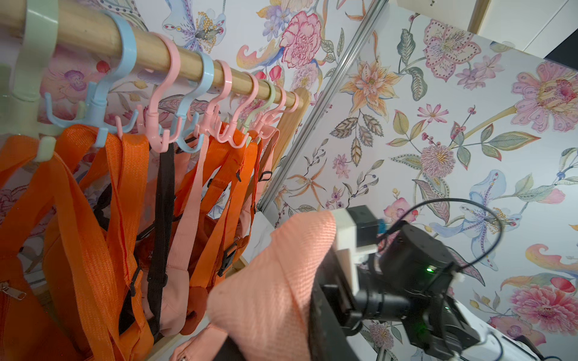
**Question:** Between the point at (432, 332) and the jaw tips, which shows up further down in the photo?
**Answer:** the point at (432, 332)

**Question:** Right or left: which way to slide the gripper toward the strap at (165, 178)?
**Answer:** left

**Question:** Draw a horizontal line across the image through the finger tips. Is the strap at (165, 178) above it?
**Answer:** yes

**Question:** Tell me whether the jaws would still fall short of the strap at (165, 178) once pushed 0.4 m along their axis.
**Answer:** no

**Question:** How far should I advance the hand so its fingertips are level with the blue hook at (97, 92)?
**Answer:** 0.137 m

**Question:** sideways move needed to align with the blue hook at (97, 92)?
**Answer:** left: 0.174 m

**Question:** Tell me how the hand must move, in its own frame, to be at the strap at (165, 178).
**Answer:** left: 0.162 m, down: 0.038 m and forward: 0.180 m

